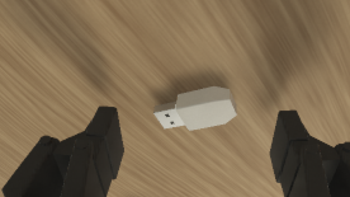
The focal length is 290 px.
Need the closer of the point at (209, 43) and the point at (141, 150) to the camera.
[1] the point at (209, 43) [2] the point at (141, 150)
1
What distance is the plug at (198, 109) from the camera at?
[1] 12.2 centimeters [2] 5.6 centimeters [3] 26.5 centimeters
1
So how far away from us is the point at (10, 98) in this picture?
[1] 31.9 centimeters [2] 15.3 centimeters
2
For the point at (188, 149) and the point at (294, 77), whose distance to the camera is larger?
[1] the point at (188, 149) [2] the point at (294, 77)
1
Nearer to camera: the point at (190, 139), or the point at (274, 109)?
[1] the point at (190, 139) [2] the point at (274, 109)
2
